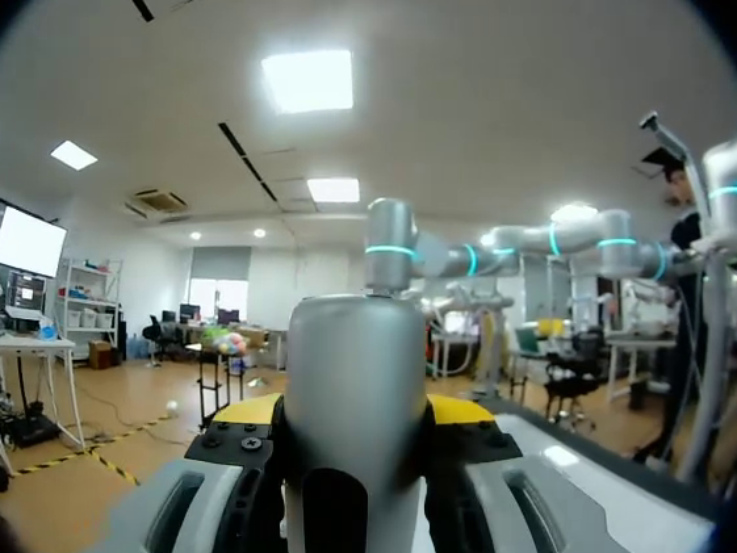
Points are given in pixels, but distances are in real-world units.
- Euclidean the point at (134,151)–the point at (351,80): 242 centimeters
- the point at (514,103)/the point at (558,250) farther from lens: the point at (514,103)
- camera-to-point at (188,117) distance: 176 centimeters
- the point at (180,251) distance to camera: 536 centimeters
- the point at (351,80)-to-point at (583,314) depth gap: 236 centimeters
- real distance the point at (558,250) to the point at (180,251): 678 centimeters
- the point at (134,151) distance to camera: 196 centimeters
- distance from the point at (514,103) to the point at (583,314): 412 centimeters
